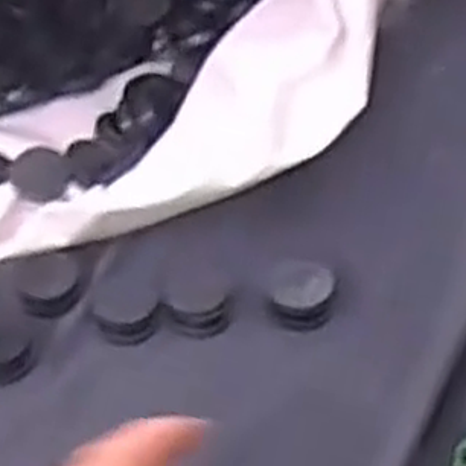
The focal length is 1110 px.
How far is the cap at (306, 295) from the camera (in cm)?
57.5
